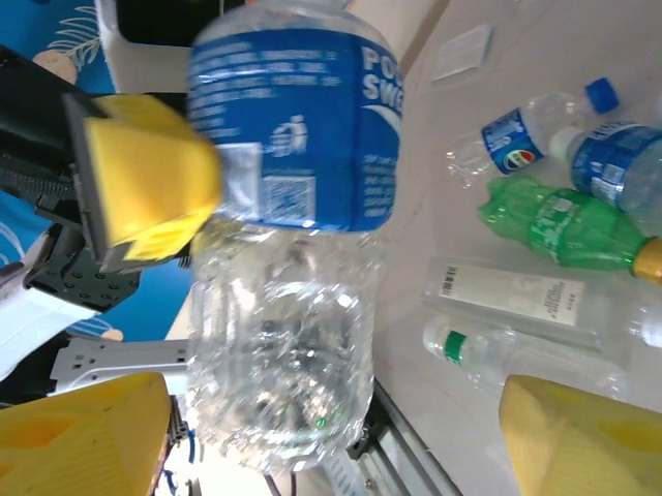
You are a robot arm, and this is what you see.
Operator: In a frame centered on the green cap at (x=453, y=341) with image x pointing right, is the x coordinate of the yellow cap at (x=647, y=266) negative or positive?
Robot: positive
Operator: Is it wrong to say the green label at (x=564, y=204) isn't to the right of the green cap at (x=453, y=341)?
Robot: yes
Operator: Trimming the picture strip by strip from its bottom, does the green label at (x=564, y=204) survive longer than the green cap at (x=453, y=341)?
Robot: yes
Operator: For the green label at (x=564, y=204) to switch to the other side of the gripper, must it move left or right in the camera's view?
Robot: left
